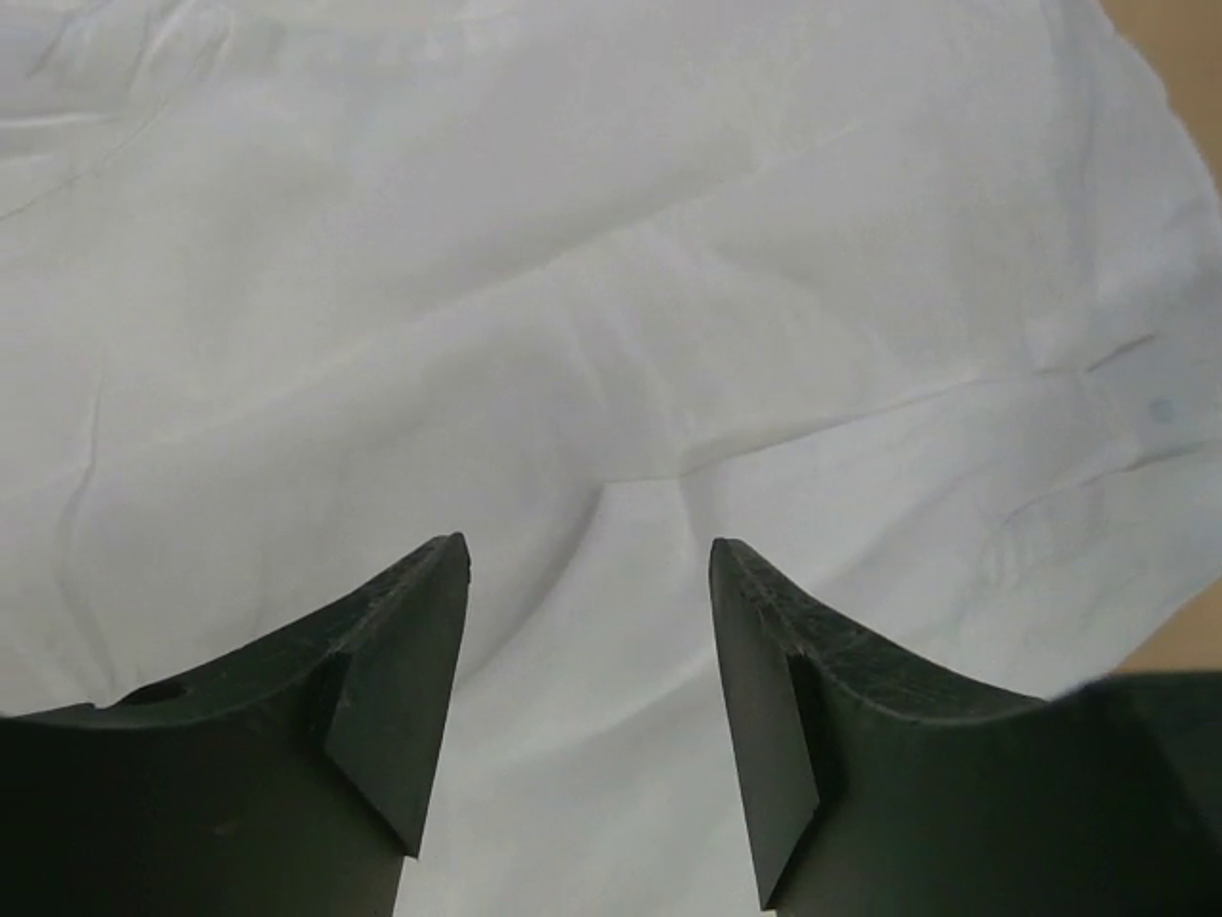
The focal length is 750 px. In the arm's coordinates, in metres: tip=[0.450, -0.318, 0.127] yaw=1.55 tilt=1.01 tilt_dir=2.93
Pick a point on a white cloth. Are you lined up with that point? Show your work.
White cloth: pixel (842, 285)
Spot straight below the gripper: (510, 547)
Offset right in the image ≈ 0.128 m
Offset up in the image ≈ 0.100 m
Image right, in the arm's axes = (cos(yaw), sin(yaw)) = (cos(1.55), sin(1.55)) = (0.021, 1.000)
Image up, in the arm's axes = (-sin(yaw), cos(yaw)) = (-1.000, 0.021)
Move = offset right · image right + offset up · image up = 0.128 · (0.021, 1.000) + 0.100 · (-1.000, 0.021) = (-0.097, 0.130) m
New position = tip + move = (0.450, -0.318) + (-0.097, 0.130) = (0.353, -0.188) m
Distance to move = √((-0.097)² + 0.130²) = 0.162 m
Lined up (within 0.02 m)? 0.162 ≥ 0.02, so no
